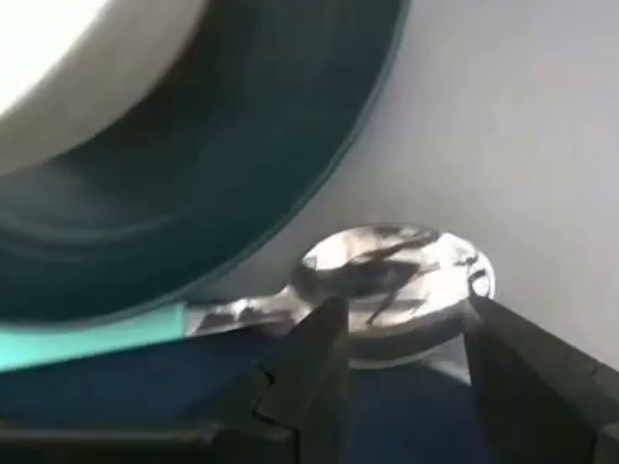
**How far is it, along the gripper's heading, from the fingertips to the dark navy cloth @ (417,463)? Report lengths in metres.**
Estimated 0.010 m.

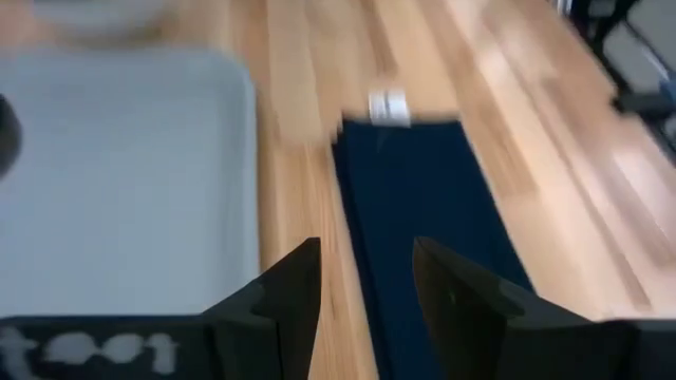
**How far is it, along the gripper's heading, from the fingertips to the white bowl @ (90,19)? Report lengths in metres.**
Estimated 0.227 m.

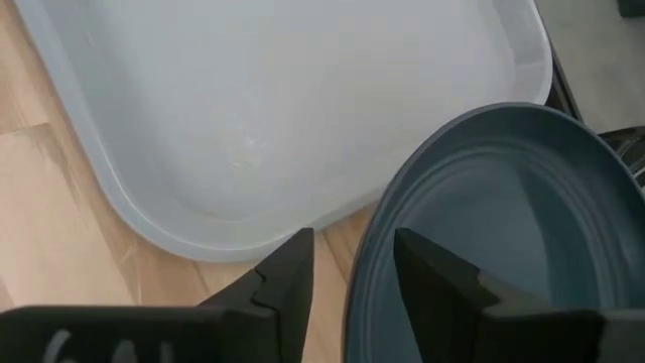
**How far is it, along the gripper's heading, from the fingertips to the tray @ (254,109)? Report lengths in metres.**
Estimated 0.114 m.

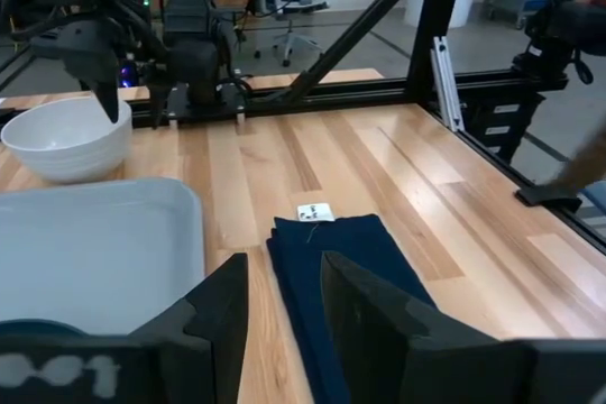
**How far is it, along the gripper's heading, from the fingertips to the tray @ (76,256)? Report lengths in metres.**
Estimated 0.224 m.

